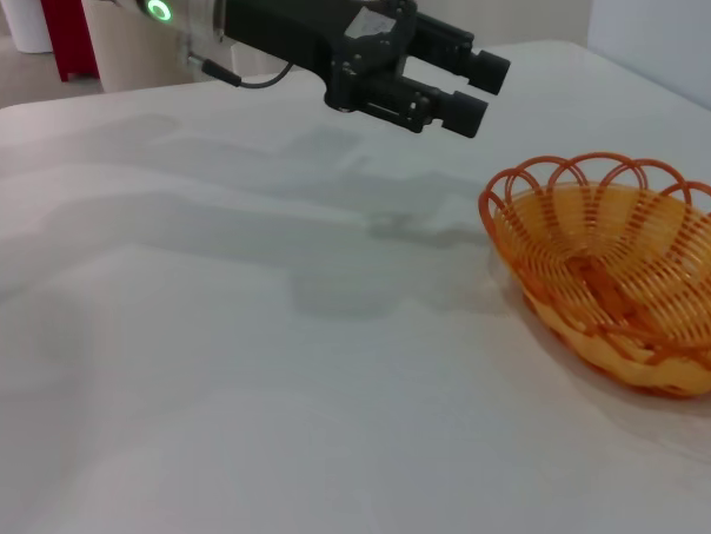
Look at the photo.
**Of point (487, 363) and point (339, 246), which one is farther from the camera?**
point (339, 246)

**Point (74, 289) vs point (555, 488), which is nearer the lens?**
point (555, 488)

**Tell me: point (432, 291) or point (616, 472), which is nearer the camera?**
point (616, 472)

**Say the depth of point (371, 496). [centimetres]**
26.8 centimeters

